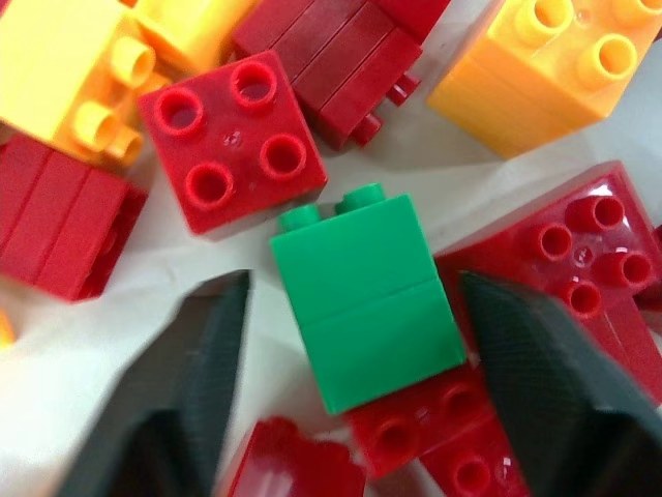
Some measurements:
### Estimate how far from the lens point (122, 100) is. (in cm) A rough figure will do. Say it as you would aloud.
Ten centimetres

### Looking at this photo, is point (312, 114) or point (560, 16) farther from where the picture was taken?
Point (312, 114)

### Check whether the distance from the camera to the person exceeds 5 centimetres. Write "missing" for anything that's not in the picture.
missing

